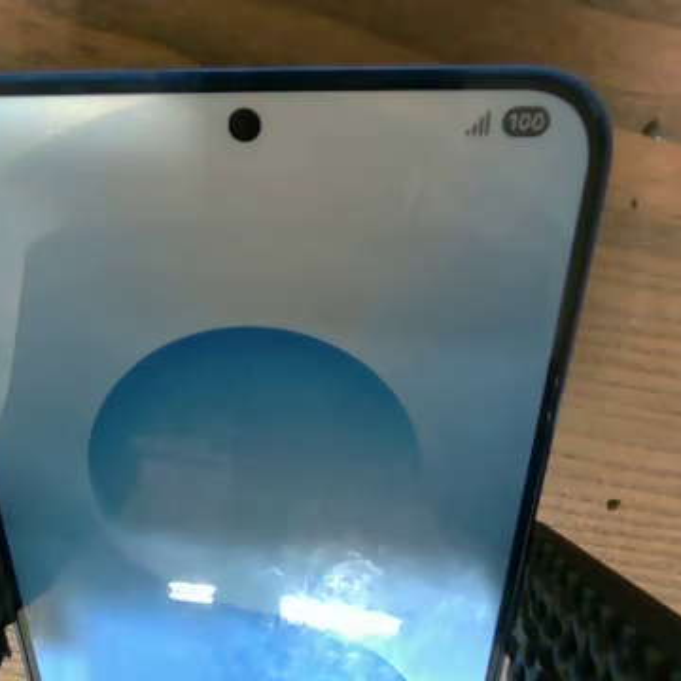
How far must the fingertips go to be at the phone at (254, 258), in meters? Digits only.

0.049

